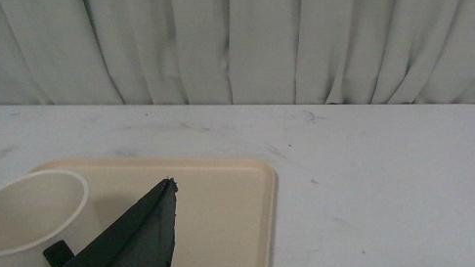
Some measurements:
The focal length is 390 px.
Depth estimate for the mug, please. Report lengths in m. Round it. Answer: 0.38 m.
How far is the mug displaced sideways from the gripper fingers (m)? Round it. Answer: 0.25 m left.
How much should the hand move up or down, in its own frame, to line up with the mug (m)? Round it. Answer: 0.22 m down.
